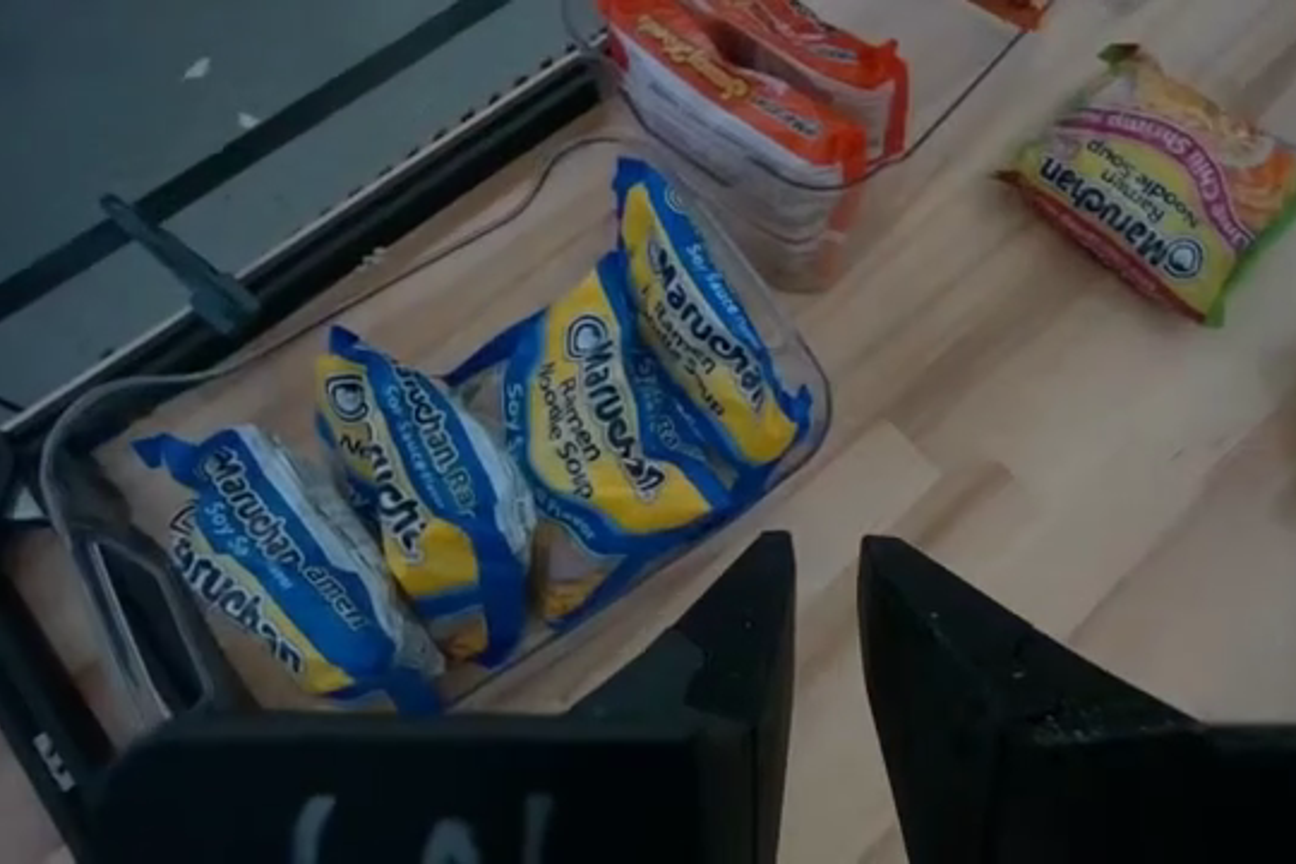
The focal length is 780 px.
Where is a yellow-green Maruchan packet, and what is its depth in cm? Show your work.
Pixel: (1158, 178)
Edge pixels: (1072, 107), (1260, 248)
Size in the image = sqrt((1260 - 1072)**2 + (248 - 107)**2) = 235 px
Real size ~ 12.3 cm
Depth = focal length * real size / size in the image = 780 * 12.3 / 235 = 40.8 cm
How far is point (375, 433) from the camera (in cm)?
28.5
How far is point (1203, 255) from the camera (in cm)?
39.6
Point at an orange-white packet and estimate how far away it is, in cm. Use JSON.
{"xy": [786, 39], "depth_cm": 33.3}
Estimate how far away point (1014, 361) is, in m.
0.407
